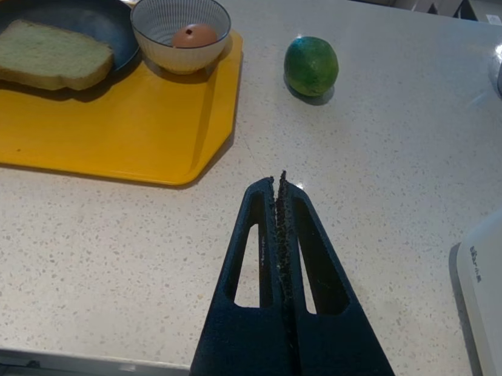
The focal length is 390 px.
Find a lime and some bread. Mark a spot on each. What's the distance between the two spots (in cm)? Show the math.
Lime: at (311, 68), depth ≈ 45.8 cm
Bread: at (47, 57), depth ≈ 43.9 cm
Gap in the image plane ≈ 30.0 cm
Depth gap = 45.8 - 43.9 = 1.9 cm
Straight-line distance = sqrt(gap in the image plane^2 + depth gap^2) = sqrt(30.0^2 + 1.9^2) = 30.1 cm
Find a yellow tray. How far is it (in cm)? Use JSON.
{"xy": [141, 130], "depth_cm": 44.1}
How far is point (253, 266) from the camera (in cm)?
36.3
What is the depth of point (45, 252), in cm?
35.4
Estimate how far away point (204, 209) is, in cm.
39.7
